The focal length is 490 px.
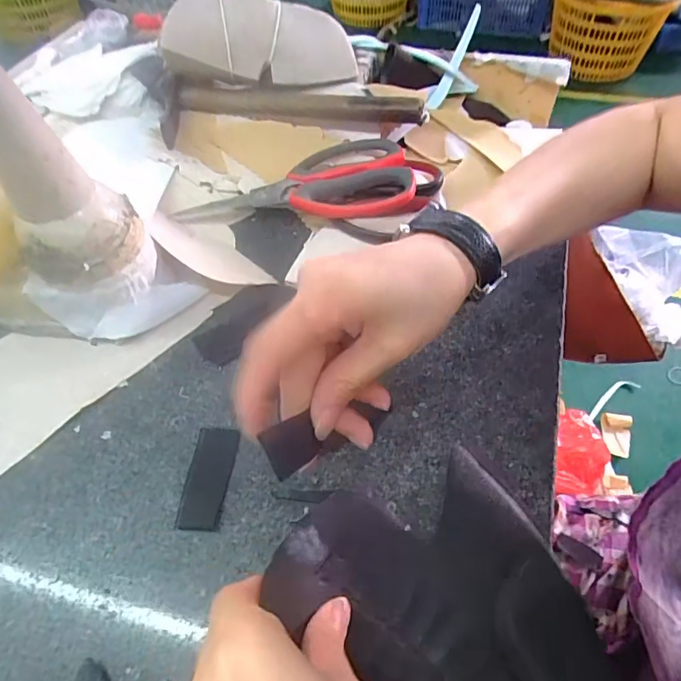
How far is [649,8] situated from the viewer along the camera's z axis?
5.200 ft

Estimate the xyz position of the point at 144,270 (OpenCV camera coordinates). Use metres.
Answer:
(-0.130, -0.046, 0.326)

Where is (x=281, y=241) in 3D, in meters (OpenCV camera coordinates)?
(-0.048, -0.080, 0.399)

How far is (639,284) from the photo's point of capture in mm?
519

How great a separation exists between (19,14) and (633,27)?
238.1cm

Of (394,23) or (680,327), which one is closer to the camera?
(680,327)

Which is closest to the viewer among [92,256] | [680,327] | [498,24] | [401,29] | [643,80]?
[92,256]

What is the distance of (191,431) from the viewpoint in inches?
11.71

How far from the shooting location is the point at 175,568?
0.253 meters

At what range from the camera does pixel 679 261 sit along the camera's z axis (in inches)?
18.90

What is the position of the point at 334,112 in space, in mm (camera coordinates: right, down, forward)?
(-6, -197, 425)

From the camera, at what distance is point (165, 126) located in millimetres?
433

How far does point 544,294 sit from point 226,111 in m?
0.325

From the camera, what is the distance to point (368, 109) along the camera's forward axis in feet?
1.364

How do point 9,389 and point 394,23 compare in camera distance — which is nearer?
point 9,389

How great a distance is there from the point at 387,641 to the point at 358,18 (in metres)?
2.827

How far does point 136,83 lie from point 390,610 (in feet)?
1.586

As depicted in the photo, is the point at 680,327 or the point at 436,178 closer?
the point at 436,178

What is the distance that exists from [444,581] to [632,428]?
3.271 ft

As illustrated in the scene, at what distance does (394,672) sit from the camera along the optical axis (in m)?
0.222

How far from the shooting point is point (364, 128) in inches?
17.06

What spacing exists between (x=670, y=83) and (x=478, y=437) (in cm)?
209.0

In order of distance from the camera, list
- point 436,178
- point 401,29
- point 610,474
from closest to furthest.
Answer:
point 436,178, point 610,474, point 401,29
